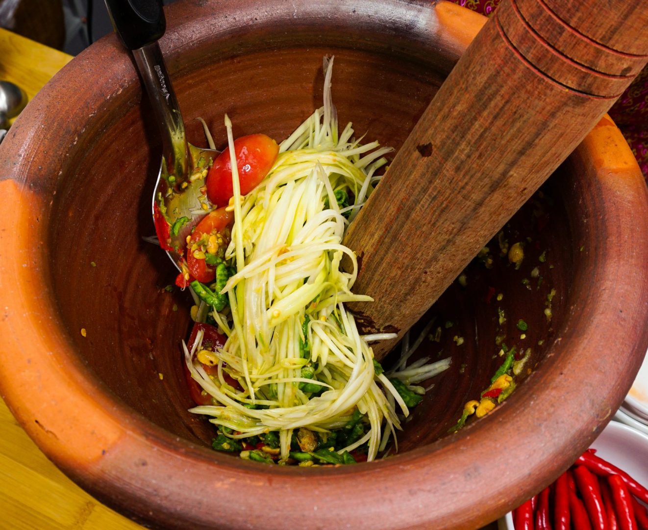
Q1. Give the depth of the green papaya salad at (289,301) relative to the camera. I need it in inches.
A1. I'd say 12.6 inches.

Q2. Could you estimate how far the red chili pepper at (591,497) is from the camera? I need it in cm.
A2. Roughly 35.6 centimeters.

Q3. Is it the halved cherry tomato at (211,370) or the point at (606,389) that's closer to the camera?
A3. The point at (606,389), I think.

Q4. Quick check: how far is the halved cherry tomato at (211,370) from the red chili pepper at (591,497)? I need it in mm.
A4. Close to 171 millimeters.

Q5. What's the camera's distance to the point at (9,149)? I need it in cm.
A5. It's roughly 27.7 centimeters from the lens.

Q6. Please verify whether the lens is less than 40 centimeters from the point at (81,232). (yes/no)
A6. yes

